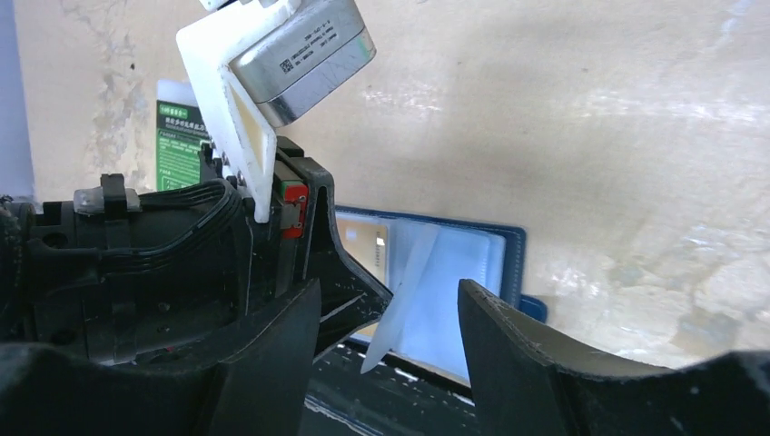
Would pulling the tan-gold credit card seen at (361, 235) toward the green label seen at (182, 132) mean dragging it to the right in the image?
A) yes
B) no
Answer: B
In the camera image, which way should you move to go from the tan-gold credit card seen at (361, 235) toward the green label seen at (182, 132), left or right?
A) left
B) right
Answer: A
